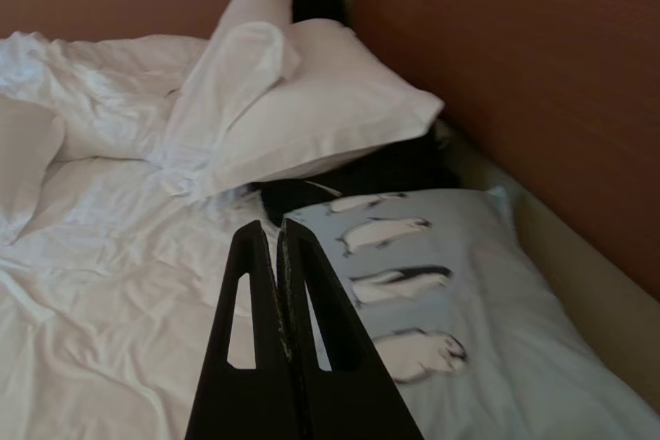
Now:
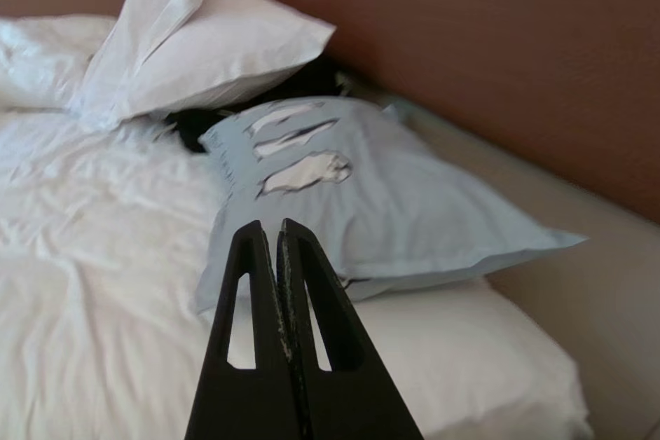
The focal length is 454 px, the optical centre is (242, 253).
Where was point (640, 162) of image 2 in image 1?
out of view
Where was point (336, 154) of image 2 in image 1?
[449, 335]
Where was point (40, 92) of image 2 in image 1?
[124, 144]
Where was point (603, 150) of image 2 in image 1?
out of view
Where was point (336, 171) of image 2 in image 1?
[449, 359]
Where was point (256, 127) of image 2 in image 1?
[352, 243]
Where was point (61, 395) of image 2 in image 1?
out of view
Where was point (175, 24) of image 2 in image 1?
[263, 88]
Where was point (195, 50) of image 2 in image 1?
[284, 122]
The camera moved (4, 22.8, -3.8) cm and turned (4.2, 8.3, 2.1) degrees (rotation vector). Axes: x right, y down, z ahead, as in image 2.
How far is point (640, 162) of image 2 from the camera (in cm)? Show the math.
In image 1: out of view, so can't triangulate
Estimated depth ≈ 47.7 cm
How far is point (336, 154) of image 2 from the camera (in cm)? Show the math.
In image 1: (449, 335)
Lens distortion: small
Corrected for the turn = (449, 335) rotated by (-4.2, -8.3, -2.1) degrees = (380, 358)
Shift in y = 358 − 154 = 204 px
Pixels from centre = 358 − 253 = 105 px
Depth = (focal length × move down − pixels from centre × move ahead) ÷ shift = (454 × 22.8 − 105 × (-3.8)) ÷ 204 = (10351.2 − (-399)) ÷ 204 = 10750.2 ÷ 204 = 52.7 cm
